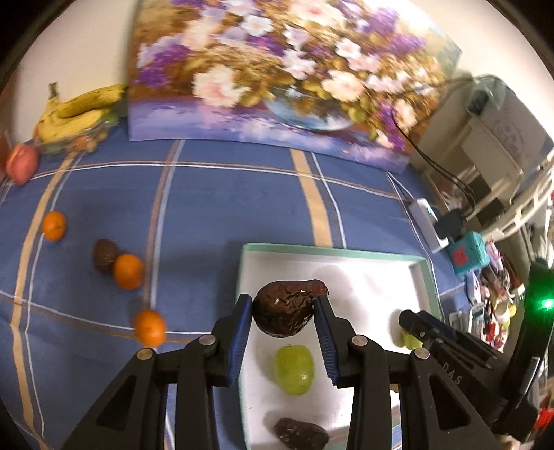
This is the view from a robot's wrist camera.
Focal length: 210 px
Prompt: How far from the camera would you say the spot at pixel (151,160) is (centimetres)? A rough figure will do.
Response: 26 centimetres.

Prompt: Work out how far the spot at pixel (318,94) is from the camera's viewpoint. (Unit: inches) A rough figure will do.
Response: 11 inches.

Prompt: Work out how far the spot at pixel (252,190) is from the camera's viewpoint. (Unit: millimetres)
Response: 283 millimetres.

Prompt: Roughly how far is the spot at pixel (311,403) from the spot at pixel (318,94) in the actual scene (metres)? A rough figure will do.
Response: 0.43 metres.

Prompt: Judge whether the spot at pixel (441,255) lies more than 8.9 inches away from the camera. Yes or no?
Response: Yes.

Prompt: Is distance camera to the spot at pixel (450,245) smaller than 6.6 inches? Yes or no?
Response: No.

